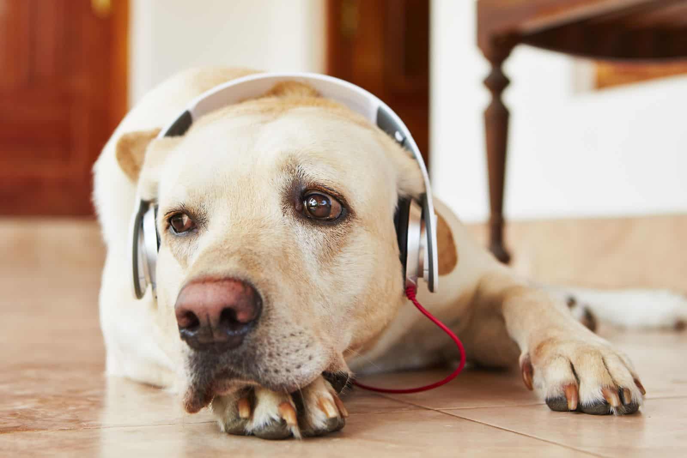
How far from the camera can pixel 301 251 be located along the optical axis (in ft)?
4.18

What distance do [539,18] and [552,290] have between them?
0.91m

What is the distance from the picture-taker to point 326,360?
1176 mm

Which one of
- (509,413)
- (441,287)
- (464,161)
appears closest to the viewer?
(509,413)

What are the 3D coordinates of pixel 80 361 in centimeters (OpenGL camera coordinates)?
(-68, -34, -205)

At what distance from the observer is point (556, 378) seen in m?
1.29

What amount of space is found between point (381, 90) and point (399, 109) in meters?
0.24

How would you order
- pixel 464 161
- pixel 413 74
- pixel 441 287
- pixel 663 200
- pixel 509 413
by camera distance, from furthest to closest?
pixel 413 74 → pixel 464 161 → pixel 663 200 → pixel 441 287 → pixel 509 413

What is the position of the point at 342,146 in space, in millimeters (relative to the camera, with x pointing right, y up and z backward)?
(-2, 148, -1422)

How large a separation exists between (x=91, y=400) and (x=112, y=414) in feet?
0.54

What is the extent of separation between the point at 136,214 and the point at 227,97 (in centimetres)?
33

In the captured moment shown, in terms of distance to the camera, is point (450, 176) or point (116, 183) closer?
point (116, 183)

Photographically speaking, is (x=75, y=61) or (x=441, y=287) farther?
(x=75, y=61)

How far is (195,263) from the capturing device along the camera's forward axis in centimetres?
116

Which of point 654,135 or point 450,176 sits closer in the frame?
point 654,135

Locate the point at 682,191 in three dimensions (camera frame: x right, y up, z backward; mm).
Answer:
(1565, 175, -3668)

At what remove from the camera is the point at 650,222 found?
377 cm

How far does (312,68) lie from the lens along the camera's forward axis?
24.0ft

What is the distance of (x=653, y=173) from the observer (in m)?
3.83

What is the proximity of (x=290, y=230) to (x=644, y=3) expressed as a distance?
1.53 metres

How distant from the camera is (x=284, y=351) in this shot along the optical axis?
1103 mm

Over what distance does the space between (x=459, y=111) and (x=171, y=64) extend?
351cm

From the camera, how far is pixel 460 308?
1812 millimetres
